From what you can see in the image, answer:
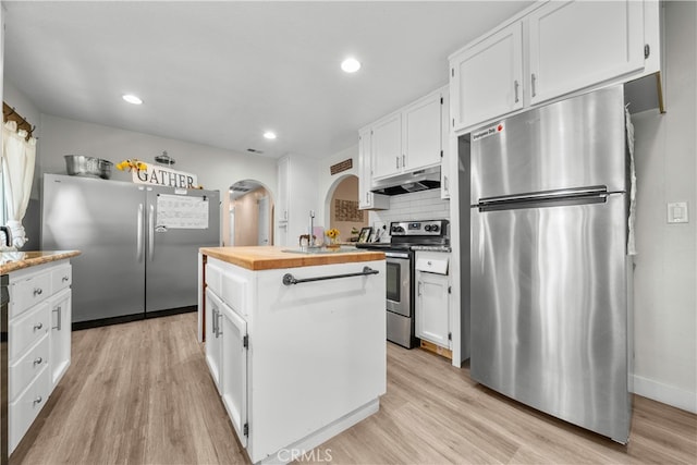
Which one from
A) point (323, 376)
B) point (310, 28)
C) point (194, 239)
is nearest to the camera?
point (323, 376)

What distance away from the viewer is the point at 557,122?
147 centimetres

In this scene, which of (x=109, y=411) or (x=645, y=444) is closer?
(x=645, y=444)

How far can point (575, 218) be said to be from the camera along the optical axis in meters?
1.39

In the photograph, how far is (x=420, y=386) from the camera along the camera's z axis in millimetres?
1877

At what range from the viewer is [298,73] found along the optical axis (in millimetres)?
2479

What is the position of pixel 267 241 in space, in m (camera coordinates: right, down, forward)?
(-1.90, 0.20, 6.34)

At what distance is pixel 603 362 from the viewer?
1313mm

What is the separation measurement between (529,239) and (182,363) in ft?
8.77

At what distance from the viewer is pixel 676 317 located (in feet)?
5.29

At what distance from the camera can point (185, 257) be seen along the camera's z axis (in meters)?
3.63

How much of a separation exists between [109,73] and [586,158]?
12.1 ft

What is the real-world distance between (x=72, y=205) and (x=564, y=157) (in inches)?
176

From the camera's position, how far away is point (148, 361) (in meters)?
2.23

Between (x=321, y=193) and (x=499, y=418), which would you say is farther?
(x=321, y=193)

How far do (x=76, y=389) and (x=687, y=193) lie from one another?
401cm

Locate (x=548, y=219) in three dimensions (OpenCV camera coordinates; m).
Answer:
(1.10, -0.07, 1.49)

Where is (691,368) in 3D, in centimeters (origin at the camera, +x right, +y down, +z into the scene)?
(198, 79, 156)

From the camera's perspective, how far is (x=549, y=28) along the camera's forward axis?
1628 millimetres

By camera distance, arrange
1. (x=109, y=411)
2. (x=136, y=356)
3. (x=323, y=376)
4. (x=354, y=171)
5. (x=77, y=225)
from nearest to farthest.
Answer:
(x=323, y=376) < (x=109, y=411) < (x=136, y=356) < (x=77, y=225) < (x=354, y=171)

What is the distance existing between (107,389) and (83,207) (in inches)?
89.4

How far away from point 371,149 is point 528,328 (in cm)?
266
